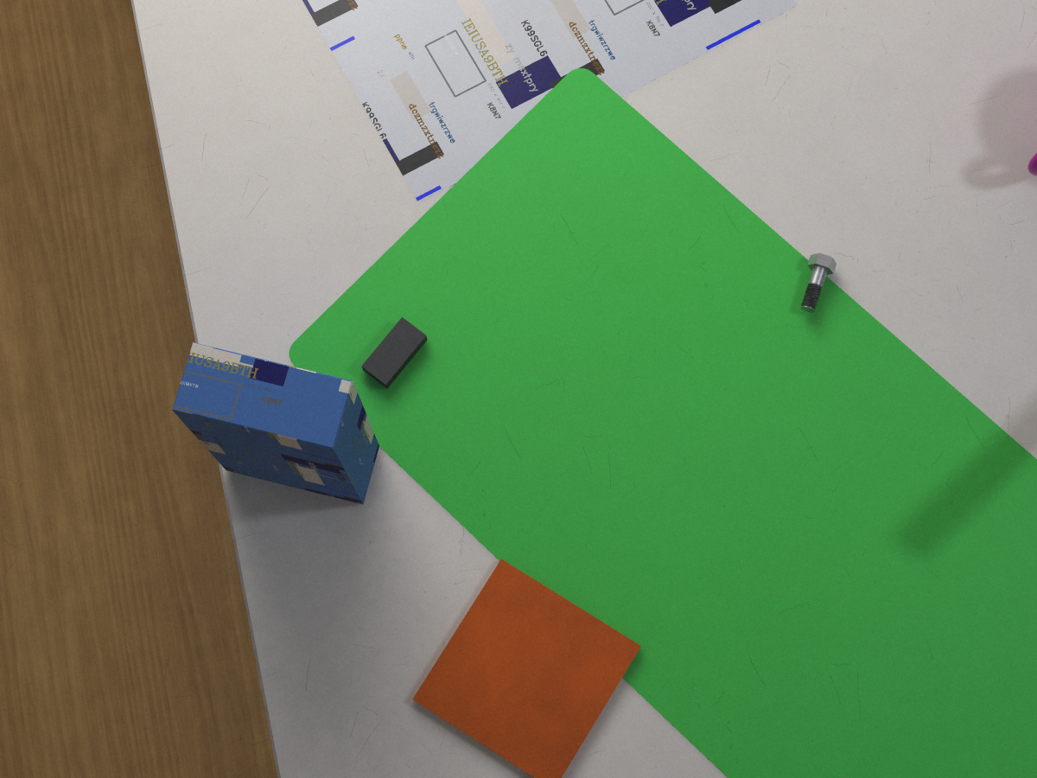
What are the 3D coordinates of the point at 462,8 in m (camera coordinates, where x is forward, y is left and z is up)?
(1.153, 0.038, 0.263)

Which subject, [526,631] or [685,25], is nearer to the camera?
[526,631]

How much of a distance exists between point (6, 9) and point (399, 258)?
1094 mm

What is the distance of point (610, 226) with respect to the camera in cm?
111.4

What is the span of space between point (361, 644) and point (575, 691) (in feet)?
0.451

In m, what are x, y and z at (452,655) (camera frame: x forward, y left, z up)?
(1.040, 0.041, -0.166)

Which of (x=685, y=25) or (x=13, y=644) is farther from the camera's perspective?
(x=13, y=644)

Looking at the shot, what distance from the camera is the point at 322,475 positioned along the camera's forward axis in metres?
0.995

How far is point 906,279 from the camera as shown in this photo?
3.623ft

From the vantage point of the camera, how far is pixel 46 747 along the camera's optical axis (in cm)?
178.3

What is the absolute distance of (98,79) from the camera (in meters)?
1.970

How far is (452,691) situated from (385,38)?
44.6cm

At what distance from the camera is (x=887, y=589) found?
3.459 feet

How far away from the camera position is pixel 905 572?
105.7 centimetres

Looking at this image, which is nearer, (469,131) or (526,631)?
(526,631)

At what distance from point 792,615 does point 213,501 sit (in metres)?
0.946

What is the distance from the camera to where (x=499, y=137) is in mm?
1130
